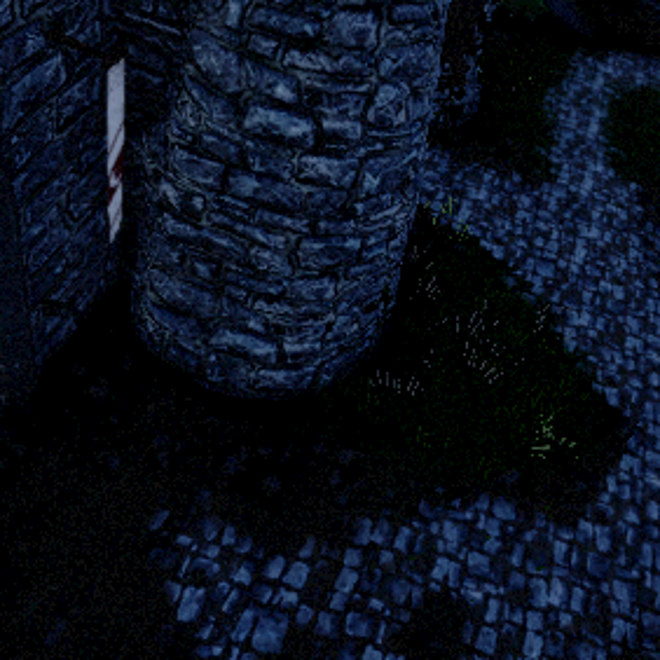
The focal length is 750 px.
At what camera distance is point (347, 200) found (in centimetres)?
1017

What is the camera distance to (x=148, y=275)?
12729mm

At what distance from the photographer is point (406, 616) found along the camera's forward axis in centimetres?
1124

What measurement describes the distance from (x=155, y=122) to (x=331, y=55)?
3.33m

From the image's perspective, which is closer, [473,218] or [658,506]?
[658,506]

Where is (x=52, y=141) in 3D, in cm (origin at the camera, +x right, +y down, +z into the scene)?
(-337, -242, 988)

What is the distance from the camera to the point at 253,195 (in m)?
10.2

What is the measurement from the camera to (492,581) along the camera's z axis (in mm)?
11666

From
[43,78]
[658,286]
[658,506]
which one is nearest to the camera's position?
[43,78]

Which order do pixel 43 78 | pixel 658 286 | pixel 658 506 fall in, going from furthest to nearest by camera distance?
pixel 658 286 > pixel 658 506 > pixel 43 78

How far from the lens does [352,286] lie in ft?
38.3

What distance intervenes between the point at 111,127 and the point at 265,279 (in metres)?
3.29

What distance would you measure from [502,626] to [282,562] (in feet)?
10.6

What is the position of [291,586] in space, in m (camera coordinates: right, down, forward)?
(-0.39, 3.33, 11.31)

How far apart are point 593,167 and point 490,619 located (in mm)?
11707

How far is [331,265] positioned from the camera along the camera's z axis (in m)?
11.1

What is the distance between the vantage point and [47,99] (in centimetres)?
933

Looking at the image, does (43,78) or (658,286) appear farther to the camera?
(658,286)

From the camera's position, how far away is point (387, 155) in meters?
9.84

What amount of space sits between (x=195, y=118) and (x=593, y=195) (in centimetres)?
1123

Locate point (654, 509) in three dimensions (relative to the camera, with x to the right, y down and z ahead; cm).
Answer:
(550, 299, 1264)

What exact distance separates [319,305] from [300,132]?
10.5ft
